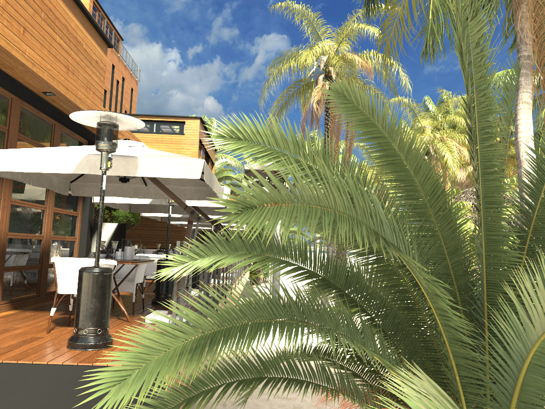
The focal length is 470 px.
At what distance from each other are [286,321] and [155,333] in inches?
29.9

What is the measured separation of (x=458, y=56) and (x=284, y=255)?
1968mm

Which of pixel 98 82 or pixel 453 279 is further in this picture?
pixel 98 82

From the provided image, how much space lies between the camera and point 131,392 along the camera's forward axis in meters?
2.29

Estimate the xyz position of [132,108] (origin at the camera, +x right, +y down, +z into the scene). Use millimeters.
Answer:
(-11854, -7313, 39888)

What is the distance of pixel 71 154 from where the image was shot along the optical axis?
5.01 m

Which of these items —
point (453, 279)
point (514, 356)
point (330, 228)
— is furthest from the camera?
point (453, 279)

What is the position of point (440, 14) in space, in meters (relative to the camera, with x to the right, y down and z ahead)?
(3.71, -3.98, 10.38)

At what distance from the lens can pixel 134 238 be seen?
21871mm

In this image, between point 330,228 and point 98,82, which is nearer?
point 330,228

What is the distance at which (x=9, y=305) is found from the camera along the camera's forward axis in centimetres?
633

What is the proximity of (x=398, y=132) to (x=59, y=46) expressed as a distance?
564cm

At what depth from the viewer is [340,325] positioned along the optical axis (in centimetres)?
297

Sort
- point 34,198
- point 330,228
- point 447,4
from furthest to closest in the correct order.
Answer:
point 447,4
point 34,198
point 330,228

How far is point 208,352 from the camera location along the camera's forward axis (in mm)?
2456

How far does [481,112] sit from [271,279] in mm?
25760

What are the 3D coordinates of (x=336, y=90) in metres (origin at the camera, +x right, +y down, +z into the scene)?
(0.61, -1.00, 4.48)

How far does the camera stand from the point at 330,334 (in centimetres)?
277

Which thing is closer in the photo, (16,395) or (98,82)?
(16,395)

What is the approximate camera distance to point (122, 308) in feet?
19.1

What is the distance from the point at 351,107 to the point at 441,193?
1.13 meters

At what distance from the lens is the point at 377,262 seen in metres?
4.16

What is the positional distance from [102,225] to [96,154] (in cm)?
561
